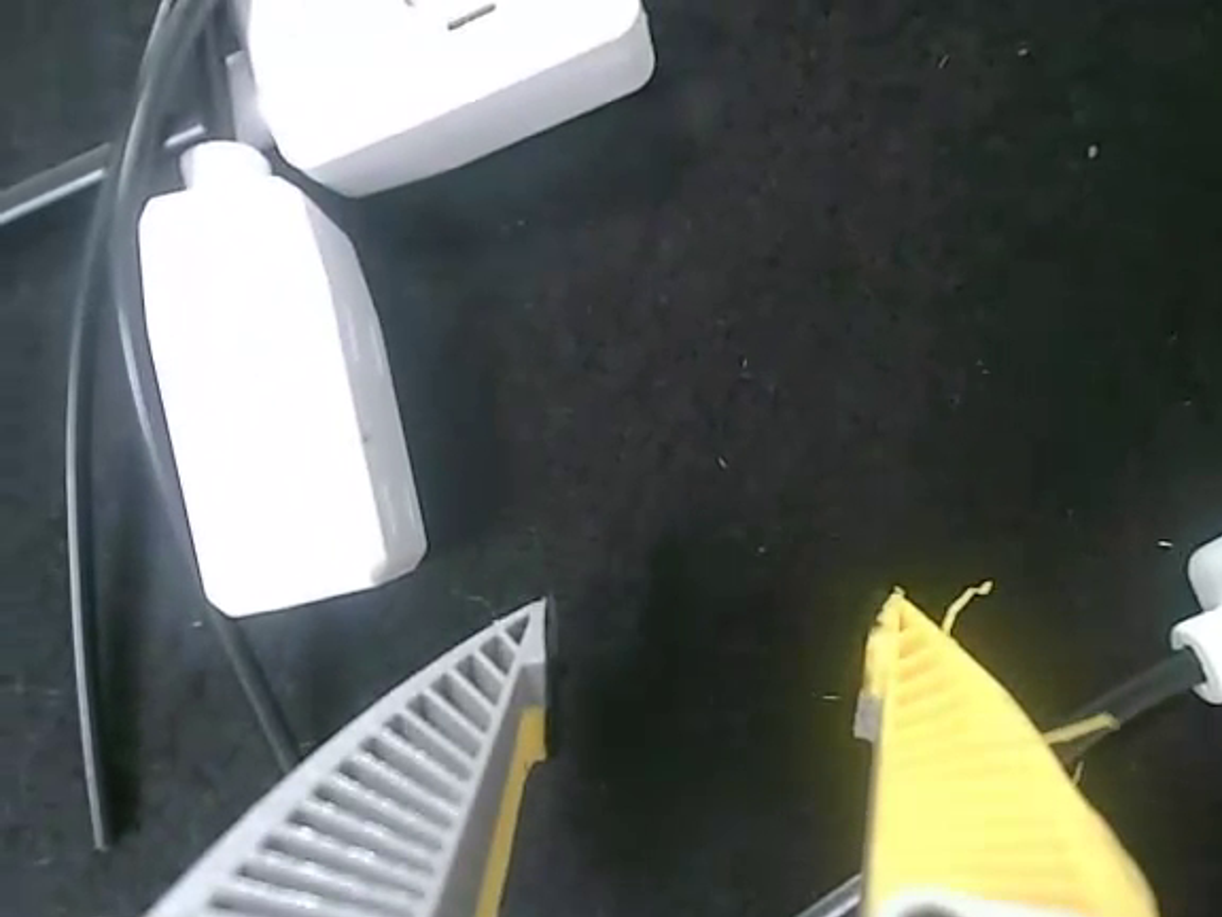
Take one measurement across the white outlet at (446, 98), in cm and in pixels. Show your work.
Physical size ≈ 4.6 cm
Edges: (255, 98), (618, 98)
Apparent size = 618 - 255 = 363 px
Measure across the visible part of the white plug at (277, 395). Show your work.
Physical size ≈ 5.8 cm
Edges: (220, 141), (324, 599)
Apparent size = √((324 - 220)² + (599 - 141)²) = 470 px
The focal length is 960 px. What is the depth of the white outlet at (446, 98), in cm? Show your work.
Depth = focal length · physical size / apparent size = 960 · 4.6 / 363 = 12.2 cm
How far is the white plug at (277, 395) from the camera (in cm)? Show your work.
Depth = focal length · physical size / apparent size = 960 · 5.8 / 470 = 11.8 cm
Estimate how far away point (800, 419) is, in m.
0.141
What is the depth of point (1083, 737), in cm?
13.8
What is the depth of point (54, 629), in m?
0.140
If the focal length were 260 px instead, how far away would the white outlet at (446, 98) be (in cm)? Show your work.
Depth = focal length · physical size / apparent size = 260 · 4.6 / 363 = 3.3 cm
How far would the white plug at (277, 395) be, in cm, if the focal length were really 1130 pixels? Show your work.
Depth = focal length · physical size / apparent size = 1130 · 5.8 / 470 = 13.9 cm
